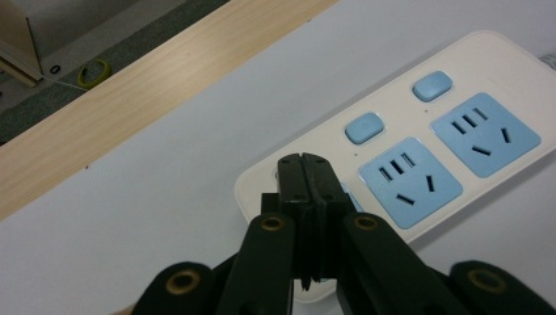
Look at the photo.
Along the optical axis, the surface at [30, 148] is offset behind the strip at pixel [498, 67] by 110 millimetres.
From where the picture was taken, the surface at [325, 260] is about 78 millimetres away.
Of the surface at [114, 118] and the surface at [121, 29], the one farther from the camera is the surface at [121, 29].
Of the surface at [438, 40] and the surface at [388, 154], the more remote from the camera is the surface at [438, 40].
The distance between the lens and the surface at [72, 231] is 188 millimetres.
